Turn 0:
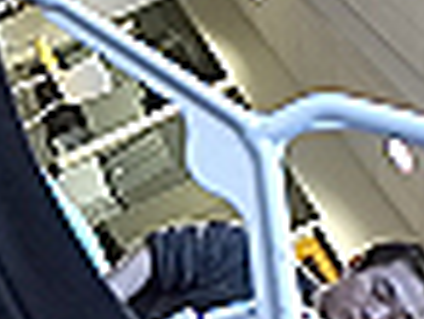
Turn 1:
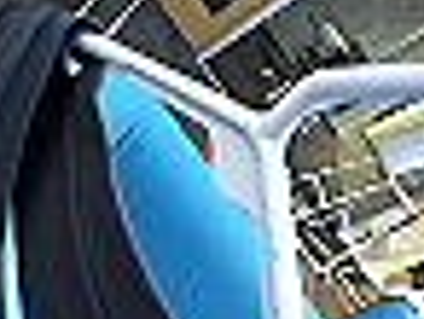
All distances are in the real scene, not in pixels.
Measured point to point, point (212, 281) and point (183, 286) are 5 cm apart.
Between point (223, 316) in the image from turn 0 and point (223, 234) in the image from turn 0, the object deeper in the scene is point (223, 234) in the image from turn 0.
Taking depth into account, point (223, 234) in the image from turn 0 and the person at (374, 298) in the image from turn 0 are 38 cm apart.
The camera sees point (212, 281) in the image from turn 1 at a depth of 83 cm.
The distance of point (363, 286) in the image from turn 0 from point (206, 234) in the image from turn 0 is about 38 cm.
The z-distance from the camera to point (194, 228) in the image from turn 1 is 81 cm.
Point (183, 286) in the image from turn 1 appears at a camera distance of 84 cm.
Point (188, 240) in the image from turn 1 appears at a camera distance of 82 cm.
